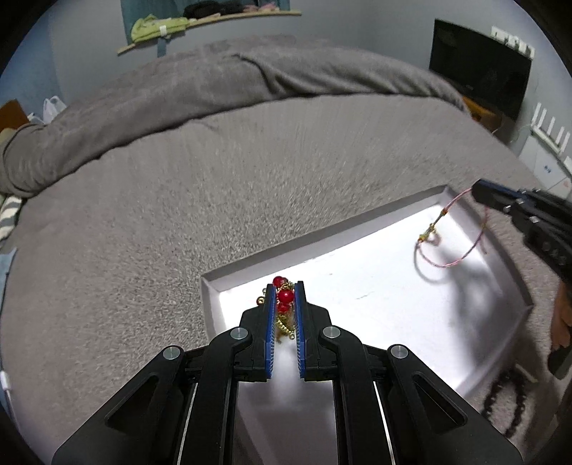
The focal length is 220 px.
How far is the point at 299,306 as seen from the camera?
0.300 feet

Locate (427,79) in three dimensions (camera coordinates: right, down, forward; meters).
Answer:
(0.471, -0.522, 0.475)

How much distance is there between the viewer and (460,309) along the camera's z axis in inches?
6.23

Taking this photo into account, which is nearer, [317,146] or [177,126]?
[317,146]

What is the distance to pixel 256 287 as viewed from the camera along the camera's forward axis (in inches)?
7.62

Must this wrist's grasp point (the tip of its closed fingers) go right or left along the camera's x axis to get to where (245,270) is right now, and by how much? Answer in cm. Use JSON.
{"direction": "left", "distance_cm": 3.4}

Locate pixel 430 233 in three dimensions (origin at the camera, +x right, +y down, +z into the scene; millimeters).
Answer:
(163, -3, 210)

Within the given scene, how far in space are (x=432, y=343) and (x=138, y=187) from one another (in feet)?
1.439

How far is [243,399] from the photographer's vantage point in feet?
0.448

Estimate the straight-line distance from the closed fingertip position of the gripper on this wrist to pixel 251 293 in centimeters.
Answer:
7.0

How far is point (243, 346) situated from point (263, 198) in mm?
207

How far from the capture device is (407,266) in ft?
0.633

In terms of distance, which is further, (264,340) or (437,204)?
(437,204)

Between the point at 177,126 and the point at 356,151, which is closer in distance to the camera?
the point at 356,151

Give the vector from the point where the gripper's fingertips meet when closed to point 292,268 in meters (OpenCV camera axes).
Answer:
(0.007, -0.006, 0.072)

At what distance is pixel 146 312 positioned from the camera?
18.1 centimetres

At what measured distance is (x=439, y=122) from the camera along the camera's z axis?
397 mm

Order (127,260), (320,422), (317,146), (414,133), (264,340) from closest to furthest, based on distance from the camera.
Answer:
(264,340)
(320,422)
(127,260)
(317,146)
(414,133)

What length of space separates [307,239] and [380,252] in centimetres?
7.9

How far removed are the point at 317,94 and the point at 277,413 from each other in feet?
1.938

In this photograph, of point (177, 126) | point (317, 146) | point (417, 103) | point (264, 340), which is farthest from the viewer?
point (417, 103)

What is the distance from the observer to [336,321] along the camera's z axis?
0.565 ft

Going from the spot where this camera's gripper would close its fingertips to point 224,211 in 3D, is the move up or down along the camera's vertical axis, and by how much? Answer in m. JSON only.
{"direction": "up", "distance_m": 0.065}

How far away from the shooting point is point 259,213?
245 mm

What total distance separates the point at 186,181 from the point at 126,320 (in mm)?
207

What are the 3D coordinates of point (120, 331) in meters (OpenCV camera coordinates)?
(-0.173, 0.100, 0.166)

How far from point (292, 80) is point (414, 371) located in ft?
1.804
